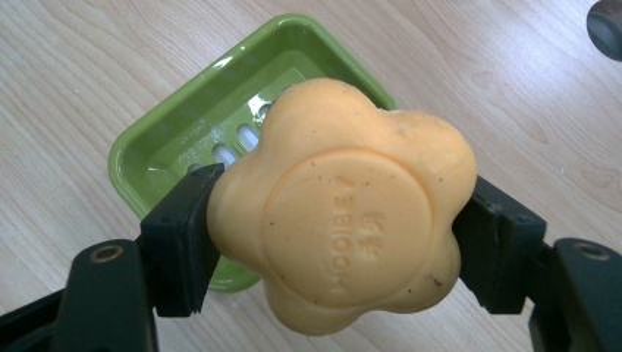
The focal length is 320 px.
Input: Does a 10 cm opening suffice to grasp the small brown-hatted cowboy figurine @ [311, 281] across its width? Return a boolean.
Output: not visible
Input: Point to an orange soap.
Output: [341, 204]
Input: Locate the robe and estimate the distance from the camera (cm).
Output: not found
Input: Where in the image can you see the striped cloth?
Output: not found
